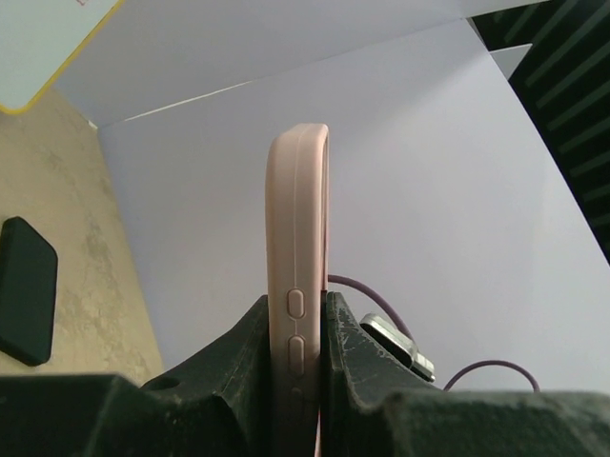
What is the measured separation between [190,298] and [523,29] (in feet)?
8.34

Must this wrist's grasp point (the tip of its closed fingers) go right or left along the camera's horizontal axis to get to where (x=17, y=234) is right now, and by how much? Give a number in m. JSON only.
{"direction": "left", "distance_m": 0.292}

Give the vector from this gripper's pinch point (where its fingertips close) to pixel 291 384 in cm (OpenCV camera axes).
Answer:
(-0.2, 1.0, -5.3)

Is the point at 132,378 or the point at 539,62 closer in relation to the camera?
the point at 132,378

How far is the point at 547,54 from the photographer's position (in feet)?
7.39

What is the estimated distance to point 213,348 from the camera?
0.09m

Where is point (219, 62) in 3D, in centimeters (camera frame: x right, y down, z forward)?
(-17.3, -33.9, 84.3)

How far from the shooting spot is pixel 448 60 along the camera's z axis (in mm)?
965

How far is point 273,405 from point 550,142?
2840 mm

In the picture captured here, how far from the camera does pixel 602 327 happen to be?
2.650 feet

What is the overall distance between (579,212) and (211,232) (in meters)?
0.80

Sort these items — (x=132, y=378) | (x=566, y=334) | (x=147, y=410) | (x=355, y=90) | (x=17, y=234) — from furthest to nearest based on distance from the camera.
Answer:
(x=355, y=90)
(x=566, y=334)
(x=132, y=378)
(x=17, y=234)
(x=147, y=410)

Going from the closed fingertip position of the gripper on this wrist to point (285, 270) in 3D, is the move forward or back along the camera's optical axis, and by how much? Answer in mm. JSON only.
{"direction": "back", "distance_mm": 57}

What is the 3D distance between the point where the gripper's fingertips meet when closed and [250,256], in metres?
0.69

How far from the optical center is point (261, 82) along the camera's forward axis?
3.080ft

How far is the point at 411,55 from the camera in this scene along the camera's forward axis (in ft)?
3.17

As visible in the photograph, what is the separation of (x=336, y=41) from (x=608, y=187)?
6.669ft

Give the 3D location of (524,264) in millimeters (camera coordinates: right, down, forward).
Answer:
(463, 75, 839)

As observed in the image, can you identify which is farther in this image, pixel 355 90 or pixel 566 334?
pixel 355 90

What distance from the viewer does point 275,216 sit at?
0.09 meters

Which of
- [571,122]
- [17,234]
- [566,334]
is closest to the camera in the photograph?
[17,234]

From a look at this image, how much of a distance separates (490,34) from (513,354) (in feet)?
8.24

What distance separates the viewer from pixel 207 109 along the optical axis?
3.010 feet

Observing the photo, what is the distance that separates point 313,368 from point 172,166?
2.794 feet

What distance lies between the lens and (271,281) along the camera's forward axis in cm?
9.3

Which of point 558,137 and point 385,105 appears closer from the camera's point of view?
point 385,105

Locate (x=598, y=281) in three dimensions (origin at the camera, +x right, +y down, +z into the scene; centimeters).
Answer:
(62.1, 11.2, 83.1)
